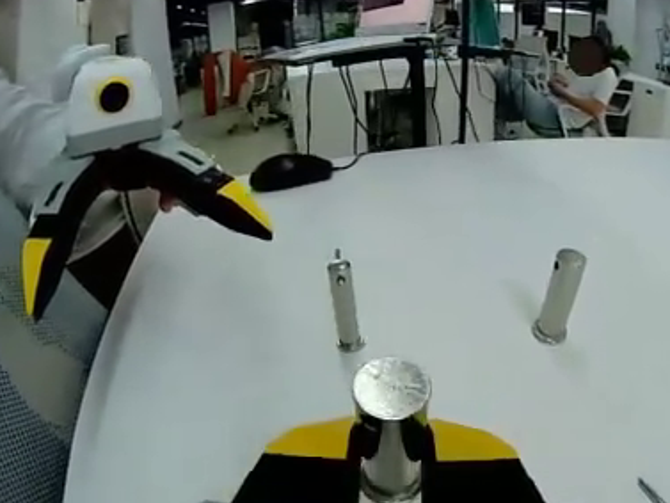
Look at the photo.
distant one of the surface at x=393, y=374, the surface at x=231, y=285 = surface at x=231, y=285
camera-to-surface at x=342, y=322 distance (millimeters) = 230
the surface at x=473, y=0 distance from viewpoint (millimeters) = 1377
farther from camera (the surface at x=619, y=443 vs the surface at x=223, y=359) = surface at x=223, y=359
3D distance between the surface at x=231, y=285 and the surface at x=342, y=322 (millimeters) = 129
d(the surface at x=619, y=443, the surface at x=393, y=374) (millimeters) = 167
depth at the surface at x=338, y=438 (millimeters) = 94
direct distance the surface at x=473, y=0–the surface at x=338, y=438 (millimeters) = 1881
